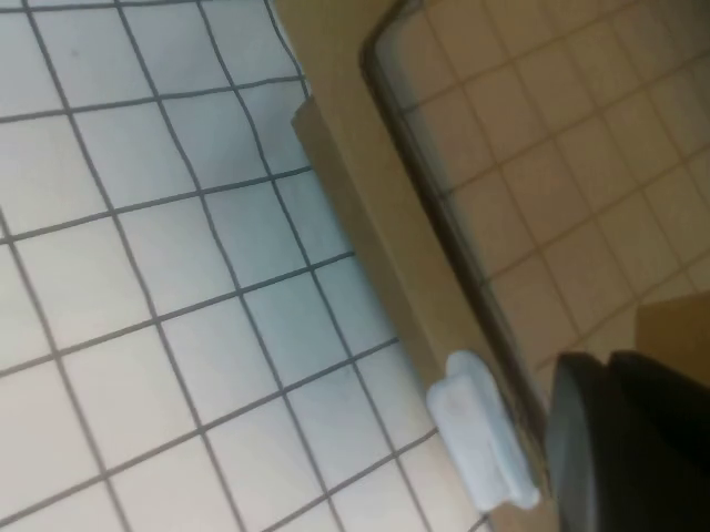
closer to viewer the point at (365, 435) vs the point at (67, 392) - The point at (67, 392).
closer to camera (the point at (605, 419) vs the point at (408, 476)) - The point at (605, 419).
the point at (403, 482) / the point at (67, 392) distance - 0.156 metres.
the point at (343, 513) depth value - 0.299 metres.
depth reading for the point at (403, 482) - 0.319 metres.
